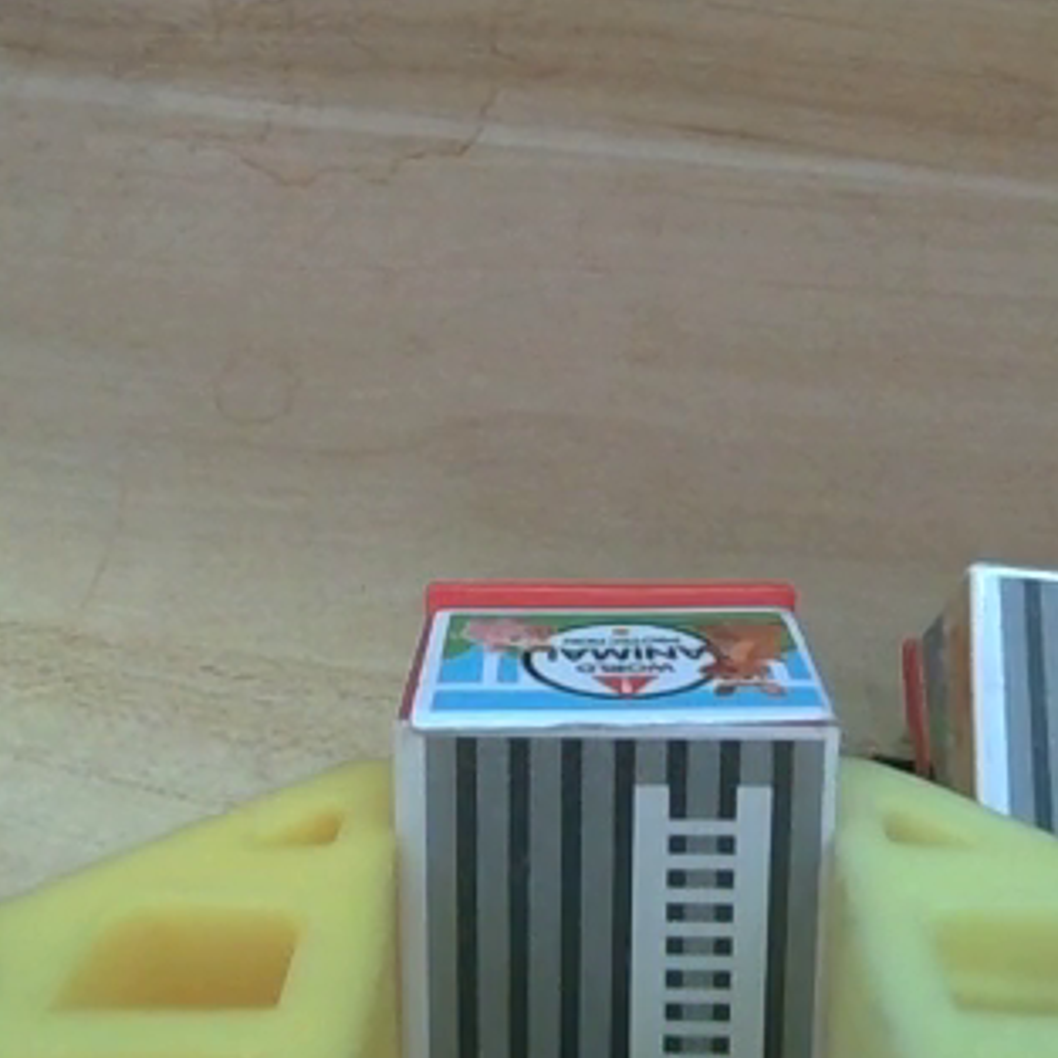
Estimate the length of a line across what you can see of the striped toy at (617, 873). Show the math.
Real size ≈ 2.4 cm
Edge pixels: (400, 873), (823, 873)
Size in pixels = 823 - 400 = 423 px
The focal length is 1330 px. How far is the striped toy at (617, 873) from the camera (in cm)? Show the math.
Distance = focal length · real size / size in pixels = 1330 · 2.4 / 423 = 7.5 cm
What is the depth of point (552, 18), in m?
0.177
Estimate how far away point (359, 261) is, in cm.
15.7
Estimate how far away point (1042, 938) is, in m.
0.071
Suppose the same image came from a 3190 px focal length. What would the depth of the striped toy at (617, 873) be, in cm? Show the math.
Distance = focal length · real size / size in pixels = 3190 · 2.4 / 423 = 18.1 cm
